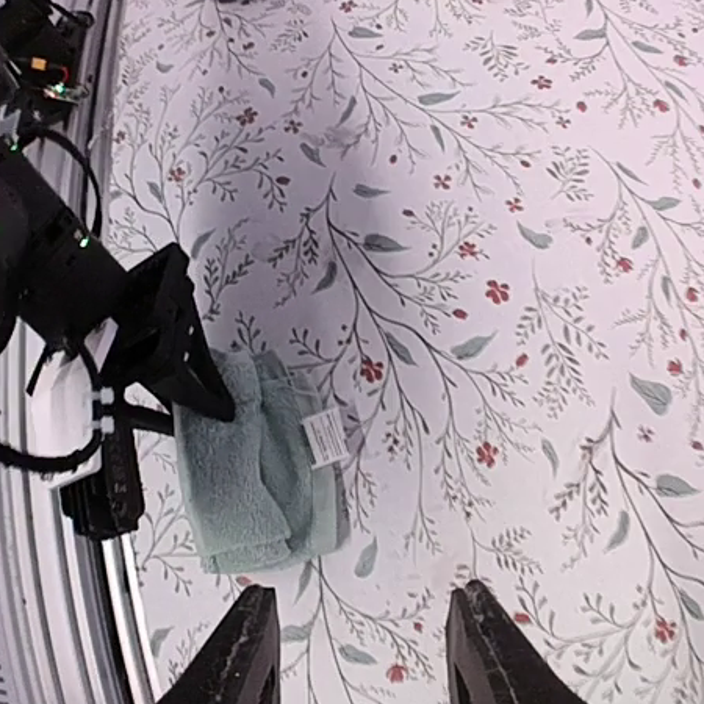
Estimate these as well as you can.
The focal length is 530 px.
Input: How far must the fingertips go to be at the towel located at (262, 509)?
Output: 195 mm
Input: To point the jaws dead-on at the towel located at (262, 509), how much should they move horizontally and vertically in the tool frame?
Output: left: 52 mm; down: 117 mm
